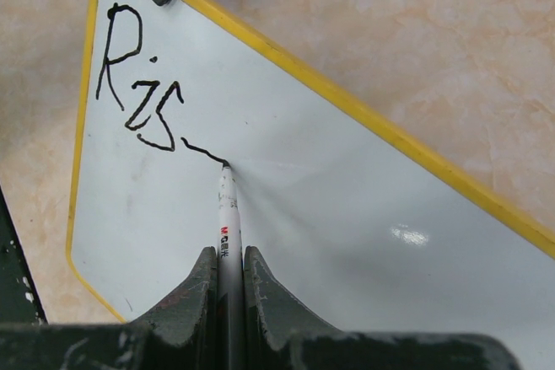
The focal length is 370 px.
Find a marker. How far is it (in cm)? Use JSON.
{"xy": [230, 286], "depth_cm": 11.1}
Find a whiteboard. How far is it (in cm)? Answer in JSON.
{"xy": [390, 253], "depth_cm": 15.6}
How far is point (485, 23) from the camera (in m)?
0.364
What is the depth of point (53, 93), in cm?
41.9
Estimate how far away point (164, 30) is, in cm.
17.3
